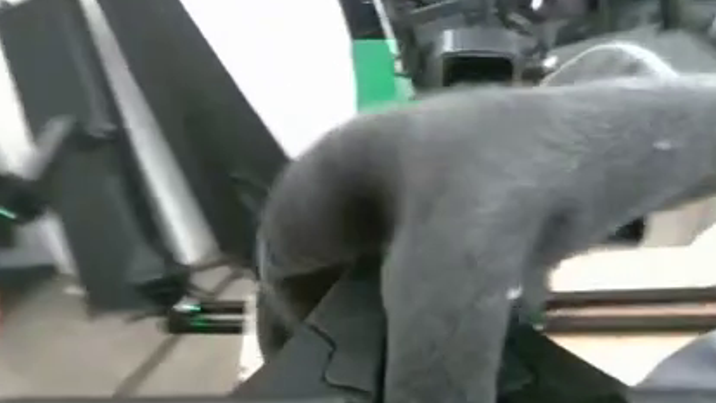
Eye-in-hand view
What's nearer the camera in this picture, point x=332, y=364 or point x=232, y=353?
Point x=332, y=364, by the look of it.
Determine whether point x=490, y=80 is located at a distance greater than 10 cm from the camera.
Yep.
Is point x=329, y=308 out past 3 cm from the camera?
Yep.
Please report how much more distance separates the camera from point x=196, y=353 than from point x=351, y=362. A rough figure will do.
Estimated 262 cm.
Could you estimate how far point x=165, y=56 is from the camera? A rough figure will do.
Maybe 75 cm.
